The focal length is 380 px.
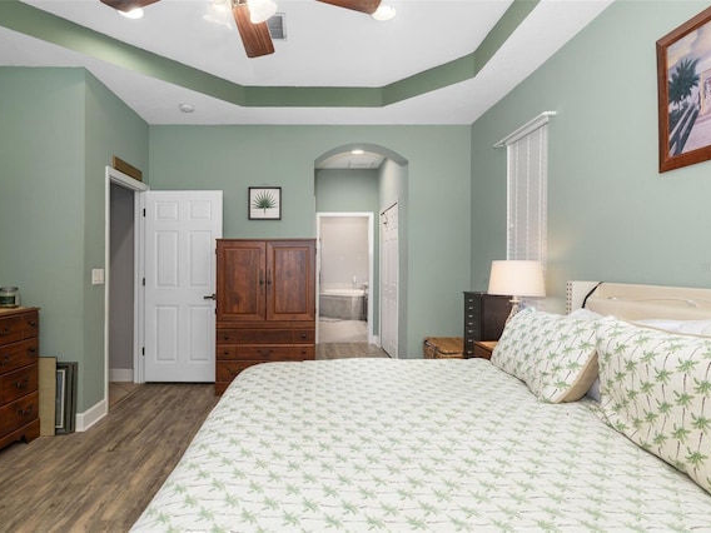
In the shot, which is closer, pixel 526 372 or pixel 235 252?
pixel 526 372

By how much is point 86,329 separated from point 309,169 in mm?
2548

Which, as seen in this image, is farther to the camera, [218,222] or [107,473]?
[218,222]

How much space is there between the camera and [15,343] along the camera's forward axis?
250 centimetres

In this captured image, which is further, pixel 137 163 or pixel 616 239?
pixel 137 163

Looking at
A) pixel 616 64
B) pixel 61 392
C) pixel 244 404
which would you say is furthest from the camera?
pixel 61 392

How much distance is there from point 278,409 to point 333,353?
13.2ft

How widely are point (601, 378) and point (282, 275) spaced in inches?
110

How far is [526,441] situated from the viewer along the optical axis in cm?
125

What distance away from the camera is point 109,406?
3.36 m

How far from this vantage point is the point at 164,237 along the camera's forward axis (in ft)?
13.0

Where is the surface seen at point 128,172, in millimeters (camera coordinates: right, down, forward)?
(-2140, -889, 3557)

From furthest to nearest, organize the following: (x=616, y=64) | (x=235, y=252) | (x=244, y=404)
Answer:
(x=235, y=252) > (x=616, y=64) > (x=244, y=404)

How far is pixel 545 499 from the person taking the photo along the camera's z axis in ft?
3.09

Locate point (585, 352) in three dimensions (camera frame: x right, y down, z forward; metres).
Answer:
(0.91, 0.34, 1.55)

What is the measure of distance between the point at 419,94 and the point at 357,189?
2.96 meters

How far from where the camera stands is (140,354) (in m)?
4.01

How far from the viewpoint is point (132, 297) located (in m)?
4.09

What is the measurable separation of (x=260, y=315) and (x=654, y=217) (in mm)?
3029

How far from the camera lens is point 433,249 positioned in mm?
4283

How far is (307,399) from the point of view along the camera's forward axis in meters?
1.64

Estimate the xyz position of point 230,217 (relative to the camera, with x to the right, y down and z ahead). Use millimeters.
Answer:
(-1358, -537, 4140)

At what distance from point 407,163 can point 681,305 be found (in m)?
3.01
